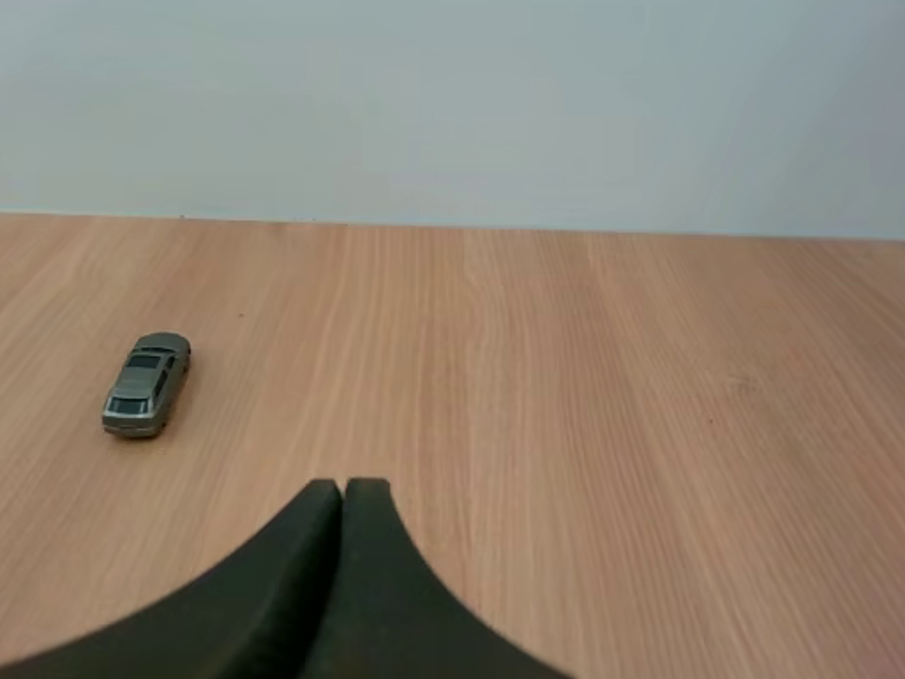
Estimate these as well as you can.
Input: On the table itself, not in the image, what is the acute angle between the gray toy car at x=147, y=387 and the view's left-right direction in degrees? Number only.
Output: 89
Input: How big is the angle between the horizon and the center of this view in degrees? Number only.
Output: 36
